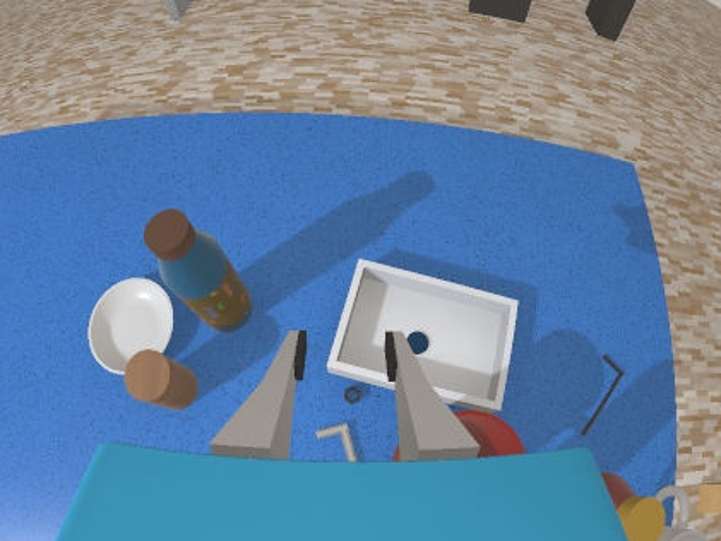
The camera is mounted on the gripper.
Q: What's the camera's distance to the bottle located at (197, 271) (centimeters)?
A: 25.1 centimeters.
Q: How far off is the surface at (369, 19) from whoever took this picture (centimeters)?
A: The surface at (369, 19) sits about 197.1 centimeters away.
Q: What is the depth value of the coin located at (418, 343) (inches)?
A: I'd estimate 13.5 inches.
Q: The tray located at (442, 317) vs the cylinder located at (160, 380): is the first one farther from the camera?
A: yes
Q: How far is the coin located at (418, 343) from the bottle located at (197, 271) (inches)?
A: Around 7.5 inches, point to point.
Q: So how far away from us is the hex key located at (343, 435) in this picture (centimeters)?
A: 31.0 centimeters.
